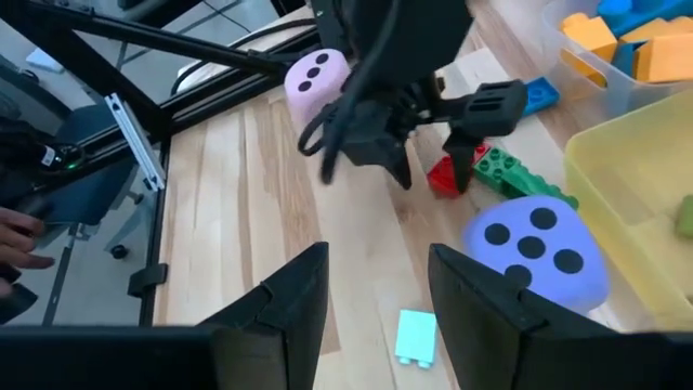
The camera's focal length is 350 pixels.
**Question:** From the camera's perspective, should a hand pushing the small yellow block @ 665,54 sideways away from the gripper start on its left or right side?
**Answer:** left

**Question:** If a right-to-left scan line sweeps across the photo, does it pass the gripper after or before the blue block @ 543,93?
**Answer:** after

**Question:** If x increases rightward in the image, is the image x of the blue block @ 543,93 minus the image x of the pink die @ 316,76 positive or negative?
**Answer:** positive

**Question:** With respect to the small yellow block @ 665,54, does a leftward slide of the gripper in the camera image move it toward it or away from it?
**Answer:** away from it

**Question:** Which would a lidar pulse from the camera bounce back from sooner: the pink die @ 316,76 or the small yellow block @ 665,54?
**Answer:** the small yellow block

